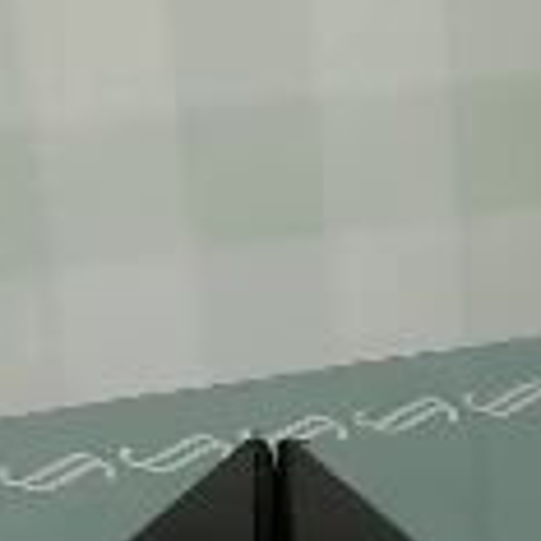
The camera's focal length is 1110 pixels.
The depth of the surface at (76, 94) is 30.5 cm.
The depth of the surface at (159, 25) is 30.6 cm.
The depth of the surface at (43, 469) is 31.8 cm.
